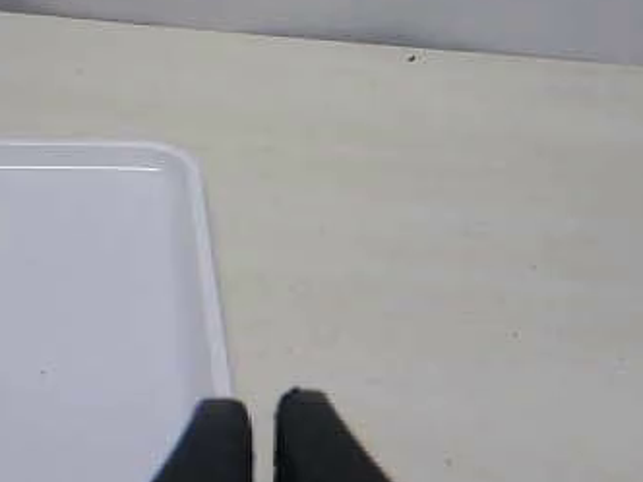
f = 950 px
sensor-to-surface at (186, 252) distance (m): 0.426
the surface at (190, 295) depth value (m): 0.403
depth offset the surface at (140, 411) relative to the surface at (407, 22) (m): -0.276
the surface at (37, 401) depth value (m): 0.347
